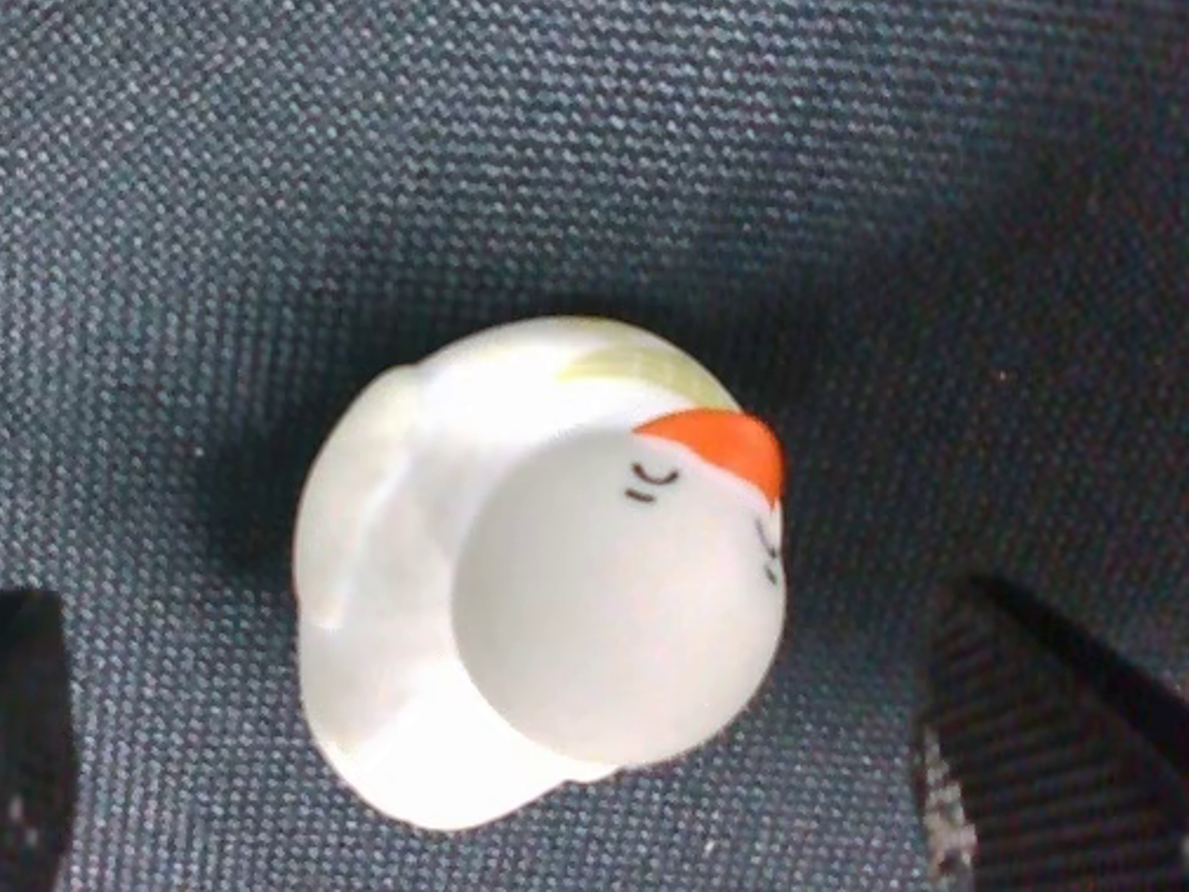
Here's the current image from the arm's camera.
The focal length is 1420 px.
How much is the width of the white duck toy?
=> About 1.9 inches
